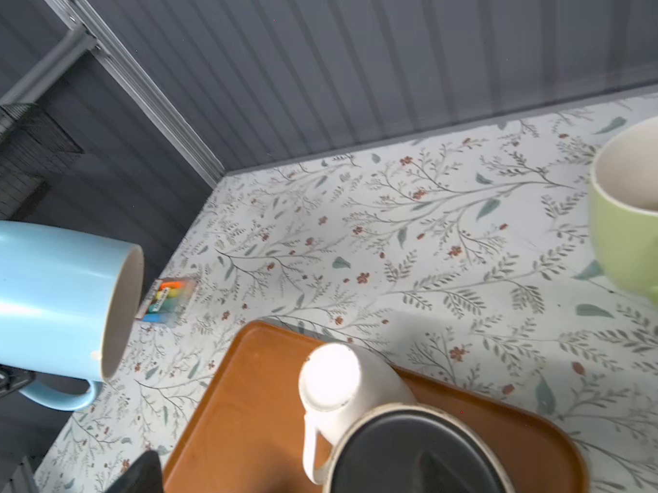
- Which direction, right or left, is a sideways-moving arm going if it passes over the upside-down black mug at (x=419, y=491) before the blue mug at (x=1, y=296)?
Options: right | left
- left
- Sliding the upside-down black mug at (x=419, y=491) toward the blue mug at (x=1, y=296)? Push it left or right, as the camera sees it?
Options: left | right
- left
